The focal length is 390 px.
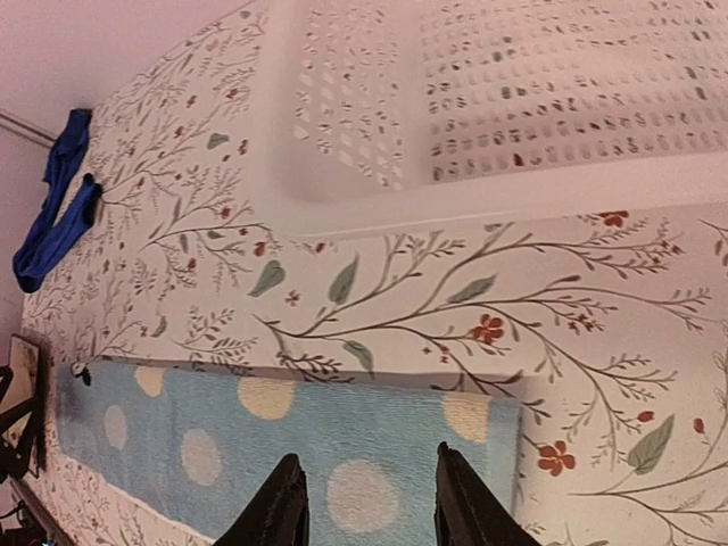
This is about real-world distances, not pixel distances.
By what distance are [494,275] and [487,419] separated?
7.3 cm

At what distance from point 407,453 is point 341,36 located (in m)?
0.223

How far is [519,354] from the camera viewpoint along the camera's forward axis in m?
0.180

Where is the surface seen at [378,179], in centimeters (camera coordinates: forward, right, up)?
(19.3, 0.6, 4.6)

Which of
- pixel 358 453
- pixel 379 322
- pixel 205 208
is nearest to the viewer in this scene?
pixel 358 453

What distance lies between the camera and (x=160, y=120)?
0.400 metres

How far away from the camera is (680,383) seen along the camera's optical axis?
0.456 feet

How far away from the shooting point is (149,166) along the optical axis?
38.2 cm

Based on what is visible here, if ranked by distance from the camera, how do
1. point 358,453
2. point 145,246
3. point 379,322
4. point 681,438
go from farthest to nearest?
point 145,246, point 379,322, point 358,453, point 681,438

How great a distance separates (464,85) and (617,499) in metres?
0.253

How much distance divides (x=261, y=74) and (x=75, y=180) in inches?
22.35

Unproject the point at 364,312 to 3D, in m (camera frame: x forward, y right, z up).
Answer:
(0.223, -0.001, -0.024)

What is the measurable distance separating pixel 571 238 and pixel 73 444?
0.547 meters

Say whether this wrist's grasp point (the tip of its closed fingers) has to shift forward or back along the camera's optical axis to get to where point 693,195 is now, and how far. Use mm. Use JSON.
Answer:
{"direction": "back", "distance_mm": 17}

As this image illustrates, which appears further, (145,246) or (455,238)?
(145,246)

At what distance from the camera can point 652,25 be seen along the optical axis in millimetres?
173

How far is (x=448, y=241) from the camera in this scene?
8.29 inches

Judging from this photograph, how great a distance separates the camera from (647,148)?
16.8 centimetres

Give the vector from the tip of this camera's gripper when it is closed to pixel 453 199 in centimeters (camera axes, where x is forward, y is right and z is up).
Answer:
(1.0, 2.3, 7.2)

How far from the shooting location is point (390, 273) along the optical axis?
0.222 meters

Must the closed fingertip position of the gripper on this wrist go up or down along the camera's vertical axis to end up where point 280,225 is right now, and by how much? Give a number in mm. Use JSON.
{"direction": "up", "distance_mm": 67}

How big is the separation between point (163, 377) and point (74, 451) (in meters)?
0.245

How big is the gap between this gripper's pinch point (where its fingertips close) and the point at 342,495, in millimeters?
126

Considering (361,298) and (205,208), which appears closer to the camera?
(361,298)

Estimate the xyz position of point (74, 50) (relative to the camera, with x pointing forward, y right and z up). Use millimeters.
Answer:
(419, -456, 344)

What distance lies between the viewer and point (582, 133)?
0.612 feet

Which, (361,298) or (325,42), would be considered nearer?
(325,42)
